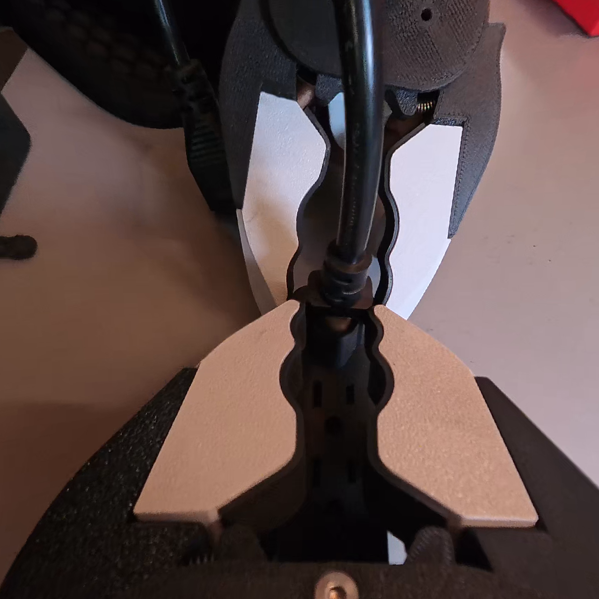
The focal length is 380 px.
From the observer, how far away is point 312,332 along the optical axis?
13.9 cm

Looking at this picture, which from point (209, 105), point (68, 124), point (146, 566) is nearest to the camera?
point (146, 566)

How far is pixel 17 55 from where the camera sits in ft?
0.928

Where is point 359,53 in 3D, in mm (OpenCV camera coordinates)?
(13, -49, 81)

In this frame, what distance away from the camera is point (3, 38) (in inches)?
11.52

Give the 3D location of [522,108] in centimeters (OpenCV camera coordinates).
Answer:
(16.5, -13.8, 27.3)

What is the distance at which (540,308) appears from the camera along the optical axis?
0.192 metres

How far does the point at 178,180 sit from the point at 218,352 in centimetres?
15.9

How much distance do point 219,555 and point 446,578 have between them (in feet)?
0.110

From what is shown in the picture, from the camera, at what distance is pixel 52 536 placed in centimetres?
6.1

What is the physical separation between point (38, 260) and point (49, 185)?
49 mm

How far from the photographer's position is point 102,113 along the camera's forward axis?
0.845ft

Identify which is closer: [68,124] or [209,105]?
[209,105]

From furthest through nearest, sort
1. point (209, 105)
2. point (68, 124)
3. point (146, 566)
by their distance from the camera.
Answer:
point (68, 124) → point (209, 105) → point (146, 566)

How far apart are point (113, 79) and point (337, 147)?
138 millimetres

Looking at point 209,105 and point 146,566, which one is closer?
point 146,566

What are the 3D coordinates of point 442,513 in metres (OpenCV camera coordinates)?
(0.024, 0.036, 0.058)

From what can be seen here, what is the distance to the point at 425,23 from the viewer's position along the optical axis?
129 mm

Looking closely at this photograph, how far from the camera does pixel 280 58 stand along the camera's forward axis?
137mm

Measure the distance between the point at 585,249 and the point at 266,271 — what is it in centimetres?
19.4

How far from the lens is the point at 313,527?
12.3cm
